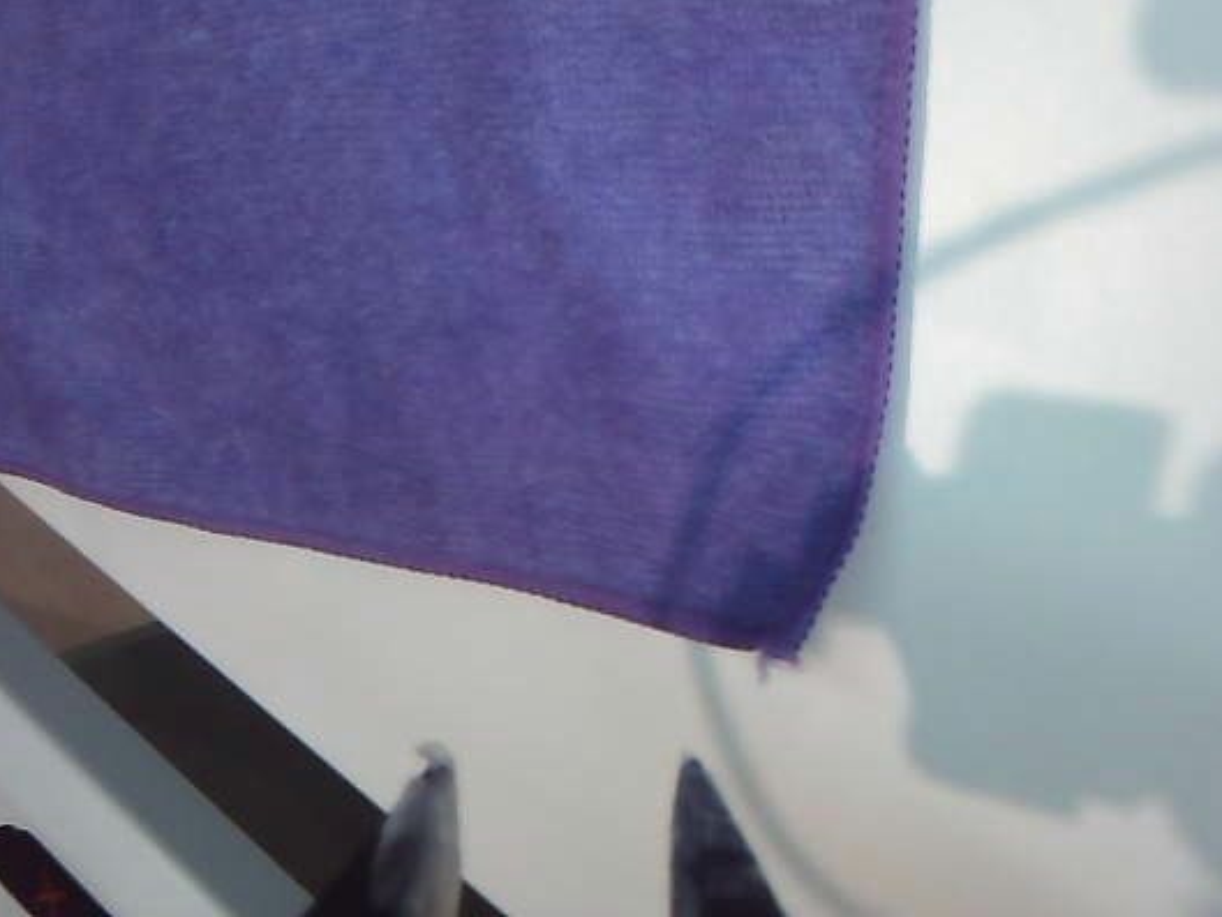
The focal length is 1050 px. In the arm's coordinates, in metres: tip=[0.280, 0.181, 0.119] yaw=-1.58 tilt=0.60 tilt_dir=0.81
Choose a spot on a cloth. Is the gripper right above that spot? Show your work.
Cloth: pixel (382, 181)
Going straight down, the gripper lands at: (846, 527)
Gap right in the picture ≈ -0.092 m
Gap up in the picture ≈ 0.053 m
Picture right, in the arm's axes = (cos(yaw), sin(yaw)) = (cos(-1.58), sin(-1.58)) = (-0.009, -1.000)
Picture up, in the arm's axes = (-sin(yaw), cos(yaw)) = (1.000, -0.009)
Move = gap right × picture right + gap up × picture up = -0.092 × (-0.009, -1.000) + 0.053 × (1.000, -0.009) = (0.054, 0.092) m
Goal = tip + move = (0.280, 0.181) + (0.054, 0.092) = (0.334, 0.273) m
Distance to move = √(0.054² + 0.092²) = 0.107 m
Lined up (within 0.02 m)? 0.107 ≥ 0.02, so no
